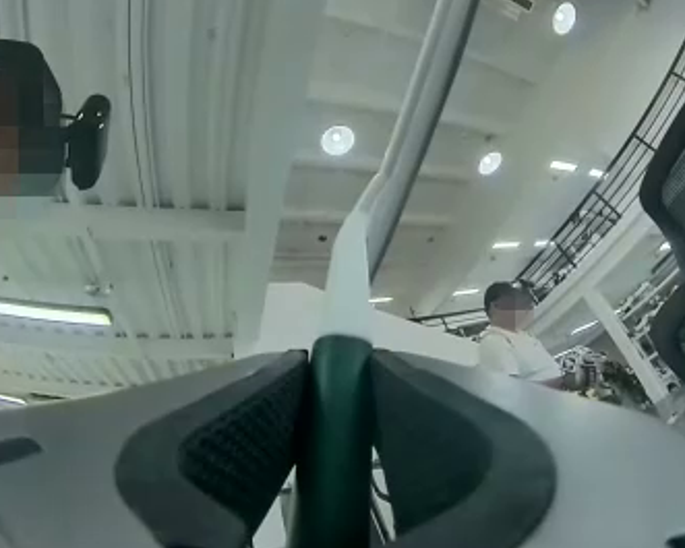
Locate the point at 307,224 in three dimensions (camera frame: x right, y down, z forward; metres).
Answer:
(-0.742, -1.026, 6.489)

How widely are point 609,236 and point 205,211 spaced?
603.3 cm

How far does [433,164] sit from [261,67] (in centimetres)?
541.7

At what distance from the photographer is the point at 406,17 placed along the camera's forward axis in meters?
3.58

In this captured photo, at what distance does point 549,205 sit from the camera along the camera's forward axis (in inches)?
222.61

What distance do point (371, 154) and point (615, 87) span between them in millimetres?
4724

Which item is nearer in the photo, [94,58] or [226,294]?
[94,58]

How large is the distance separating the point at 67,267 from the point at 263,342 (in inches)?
84.74

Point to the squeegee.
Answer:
[348,269]

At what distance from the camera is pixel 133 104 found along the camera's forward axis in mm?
1277

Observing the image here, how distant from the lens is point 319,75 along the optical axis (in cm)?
402.3

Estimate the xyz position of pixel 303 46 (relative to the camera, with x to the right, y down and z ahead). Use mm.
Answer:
(-169, -953, 1086)

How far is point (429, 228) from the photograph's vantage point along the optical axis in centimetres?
712.0

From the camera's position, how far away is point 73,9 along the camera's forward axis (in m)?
0.81

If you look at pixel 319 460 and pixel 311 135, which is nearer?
pixel 319 460

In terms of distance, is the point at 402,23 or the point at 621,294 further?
the point at 621,294

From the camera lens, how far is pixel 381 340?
467.6 cm

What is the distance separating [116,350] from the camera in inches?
124.78
